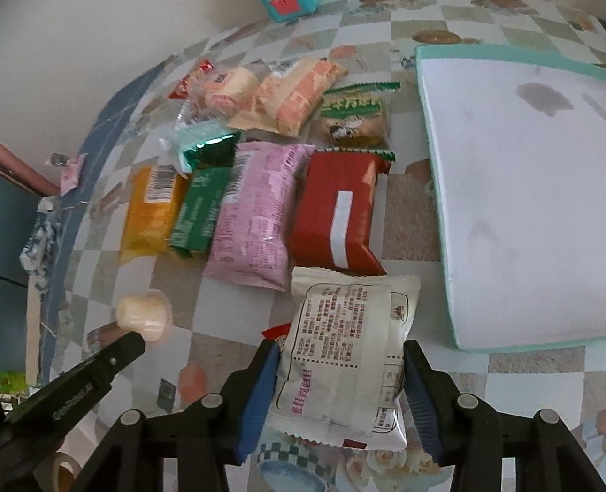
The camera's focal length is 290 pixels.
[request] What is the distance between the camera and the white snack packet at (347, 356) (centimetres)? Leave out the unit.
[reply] 10.5
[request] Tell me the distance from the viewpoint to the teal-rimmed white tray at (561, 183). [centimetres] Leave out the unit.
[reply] 13.2
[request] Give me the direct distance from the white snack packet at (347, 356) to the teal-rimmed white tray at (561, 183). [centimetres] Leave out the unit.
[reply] 17.9
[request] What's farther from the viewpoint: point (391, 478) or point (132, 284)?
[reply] point (132, 284)
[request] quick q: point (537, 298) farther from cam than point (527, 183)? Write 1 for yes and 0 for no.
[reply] 0
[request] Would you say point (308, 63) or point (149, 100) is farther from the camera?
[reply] point (149, 100)
